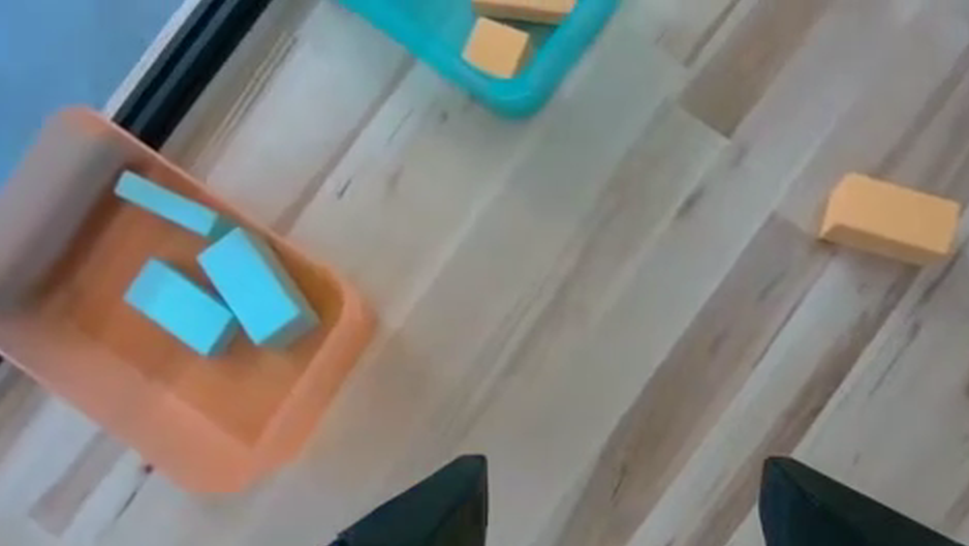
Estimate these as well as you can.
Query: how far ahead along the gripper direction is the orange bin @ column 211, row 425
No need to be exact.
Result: 26 cm.
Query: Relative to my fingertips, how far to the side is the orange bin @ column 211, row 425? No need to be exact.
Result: 22 cm to the left.
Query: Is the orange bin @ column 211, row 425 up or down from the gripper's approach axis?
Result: Down.
